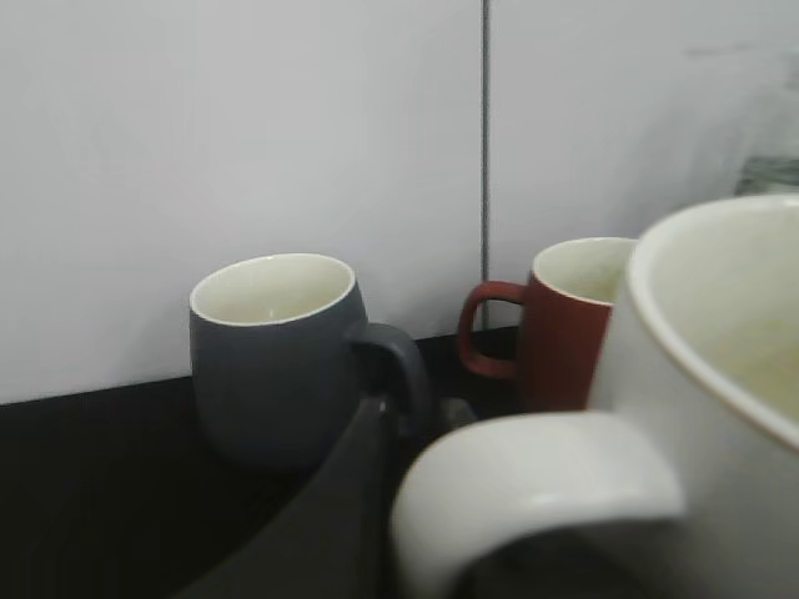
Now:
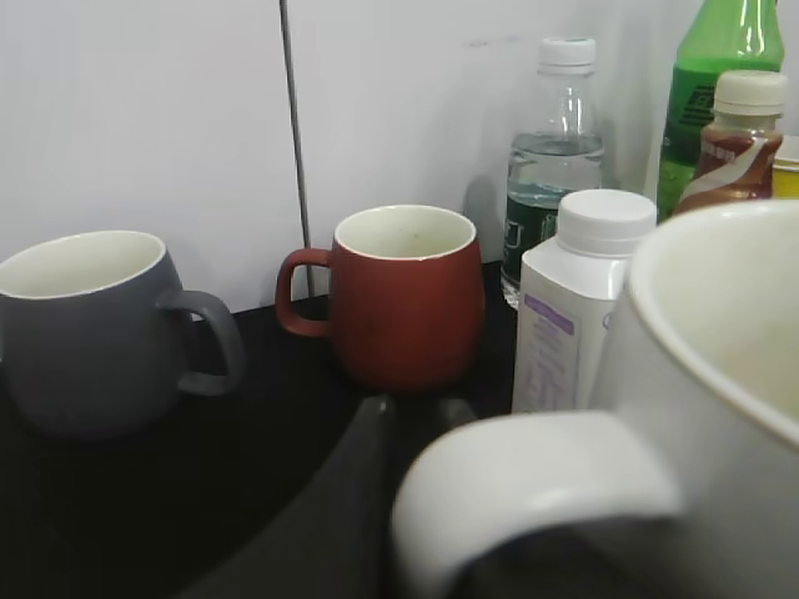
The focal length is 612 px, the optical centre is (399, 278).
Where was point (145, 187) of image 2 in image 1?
[331, 209]
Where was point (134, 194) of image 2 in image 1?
[320, 215]
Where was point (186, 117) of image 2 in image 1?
[377, 138]
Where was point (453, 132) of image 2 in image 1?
[662, 154]
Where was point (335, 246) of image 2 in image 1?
[531, 281]
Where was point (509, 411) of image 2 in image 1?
hidden
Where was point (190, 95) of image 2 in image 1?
[383, 115]
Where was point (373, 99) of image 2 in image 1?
[574, 117]
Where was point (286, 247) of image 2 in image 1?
[464, 276]
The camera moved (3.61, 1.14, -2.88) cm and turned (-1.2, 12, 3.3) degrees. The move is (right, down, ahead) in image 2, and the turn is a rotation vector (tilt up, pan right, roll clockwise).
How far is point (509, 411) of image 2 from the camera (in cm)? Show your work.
In image 1: hidden, so can't triangulate
Depth ≈ 31.6 cm
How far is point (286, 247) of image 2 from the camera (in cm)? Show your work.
In image 1: (464, 276)
Lens distortion: small
With the camera's turn undone = (464, 276) rotated by (1.2, -12, -3.3) degrees = (335, 263)
Disparity in x = 335 - 286 = 49 px
Pixels from centre = 335 - 399 = -64 px
Depth = (focal length × move right - pixels from centre × move ahead) / disparity = (612 × 3.61 - (-64) × (-2.88)) / 49 = (2209.32 - 184.32) / 49 = 2025 / 49 = 41.3 cm
